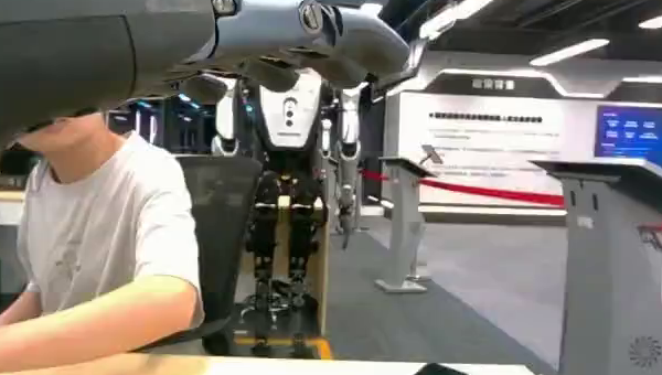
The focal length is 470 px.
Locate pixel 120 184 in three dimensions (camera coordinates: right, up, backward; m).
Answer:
(-0.354, 0.005, -0.762)

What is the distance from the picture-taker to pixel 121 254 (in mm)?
752

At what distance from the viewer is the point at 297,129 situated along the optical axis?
6.741ft

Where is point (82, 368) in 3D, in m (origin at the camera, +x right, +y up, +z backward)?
(-0.311, -0.227, -0.558)

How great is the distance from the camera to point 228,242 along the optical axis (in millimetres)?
963

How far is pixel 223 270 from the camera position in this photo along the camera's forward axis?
3.124ft

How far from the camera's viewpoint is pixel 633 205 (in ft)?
4.208

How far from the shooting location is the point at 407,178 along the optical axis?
3.236m

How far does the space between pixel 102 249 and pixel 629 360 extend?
1306 mm

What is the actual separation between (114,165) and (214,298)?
34.0 centimetres

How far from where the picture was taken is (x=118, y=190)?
75.9cm

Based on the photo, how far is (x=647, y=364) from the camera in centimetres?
128.7

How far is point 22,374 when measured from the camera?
0.524m

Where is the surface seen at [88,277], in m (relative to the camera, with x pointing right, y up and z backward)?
(-0.412, -0.153, -0.763)

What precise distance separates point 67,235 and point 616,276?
129.4 centimetres

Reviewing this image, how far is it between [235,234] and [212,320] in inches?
6.94

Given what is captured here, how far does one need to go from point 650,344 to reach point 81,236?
4.526ft
